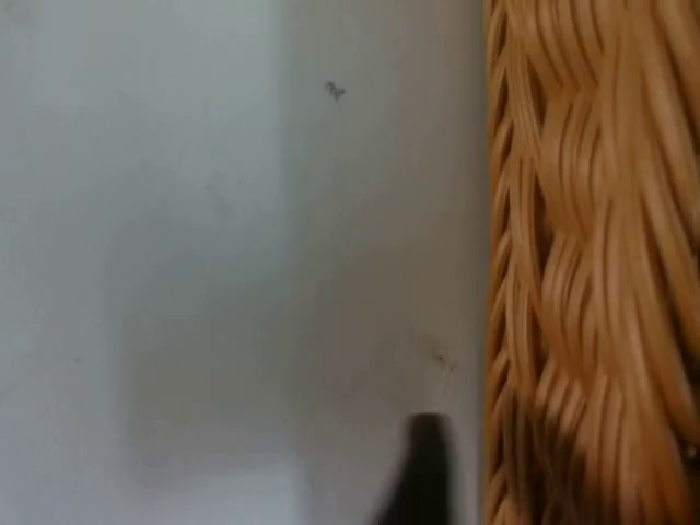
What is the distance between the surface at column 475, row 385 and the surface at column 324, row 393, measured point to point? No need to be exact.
about 4 centimeters

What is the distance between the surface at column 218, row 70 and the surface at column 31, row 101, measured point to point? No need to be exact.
about 3 centimeters

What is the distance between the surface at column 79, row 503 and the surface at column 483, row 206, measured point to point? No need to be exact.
about 10 centimeters

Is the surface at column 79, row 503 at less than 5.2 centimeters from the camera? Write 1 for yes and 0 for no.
0

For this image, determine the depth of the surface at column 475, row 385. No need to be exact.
about 15 centimeters

